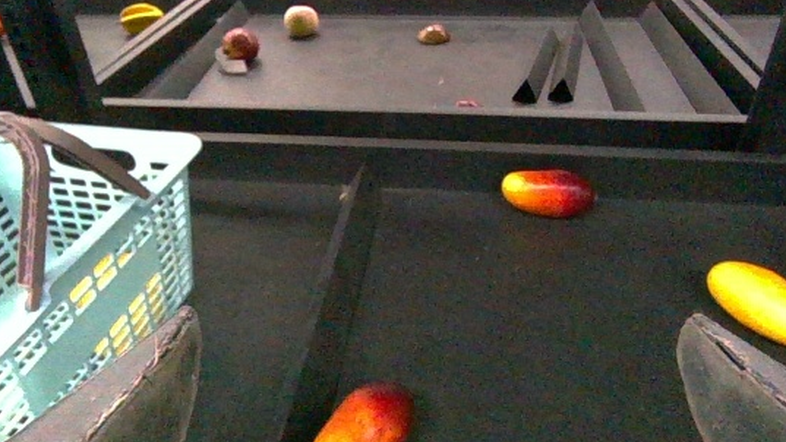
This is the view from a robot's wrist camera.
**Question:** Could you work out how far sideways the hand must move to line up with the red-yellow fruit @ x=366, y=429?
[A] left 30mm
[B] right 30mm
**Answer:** [A]

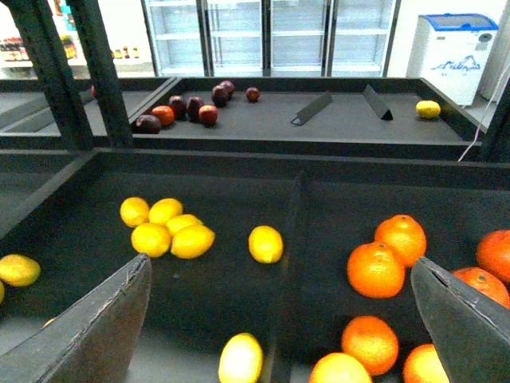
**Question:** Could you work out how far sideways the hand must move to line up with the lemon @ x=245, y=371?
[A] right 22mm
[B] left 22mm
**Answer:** [B]

